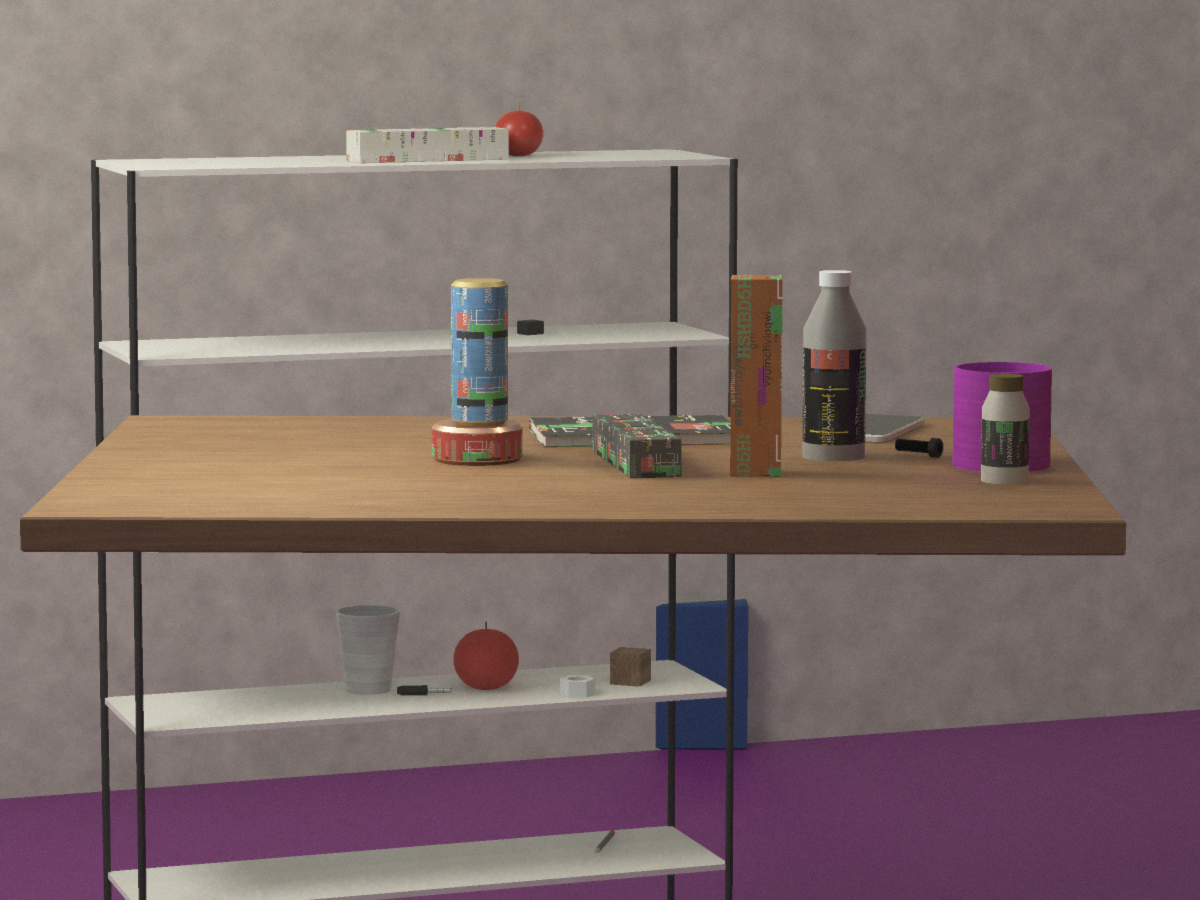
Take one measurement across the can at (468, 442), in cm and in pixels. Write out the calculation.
True size ≈ 8.4 cm
Endpoints: (432, 442), (522, 442)
Size in the image = 522 - 432 = 90 px
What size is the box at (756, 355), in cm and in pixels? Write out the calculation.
True size ≈ 18.3 cm
Endpoints: (755, 476), (757, 275)
Size in the image = √((757 - 755)² + (476 - 275)²) = 201 px
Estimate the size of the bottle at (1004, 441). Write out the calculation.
True size ≈ 9.8 cm
Endpoints: (1004, 483), (1006, 374)
Size in the image = √((1006 - 1004)² + (483 - 374)²) = 109 px
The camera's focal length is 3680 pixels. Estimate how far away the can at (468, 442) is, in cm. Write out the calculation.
Distance from the camera = focal length · true size / size in the image = 3680 · 8.4 / 90 = 343.5 cm
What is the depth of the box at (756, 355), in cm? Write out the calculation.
Distance from the camera = focal length · true size / size in the image = 3680 · 18.3 / 201 = 335.0 cm
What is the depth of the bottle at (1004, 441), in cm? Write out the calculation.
Distance from the camera = focal length · true size / size in the image = 3680 · 9.8 / 109 = 330.9 cm
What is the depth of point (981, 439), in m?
3.321
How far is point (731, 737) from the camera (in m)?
4.640
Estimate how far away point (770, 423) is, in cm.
333.8
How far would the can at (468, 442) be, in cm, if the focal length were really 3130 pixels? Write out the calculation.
Distance from the camera = focal length · true size / size in the image = 3130 · 8.4 / 90 = 292.1 cm
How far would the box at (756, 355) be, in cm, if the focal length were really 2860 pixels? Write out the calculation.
Distance from the camera = focal length · true size / size in the image = 2860 · 18.3 / 201 = 260.4 cm
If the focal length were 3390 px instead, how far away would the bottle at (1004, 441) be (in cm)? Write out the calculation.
Distance from the camera = focal length · true size / size in the image = 3390 · 9.8 / 109 = 304.8 cm
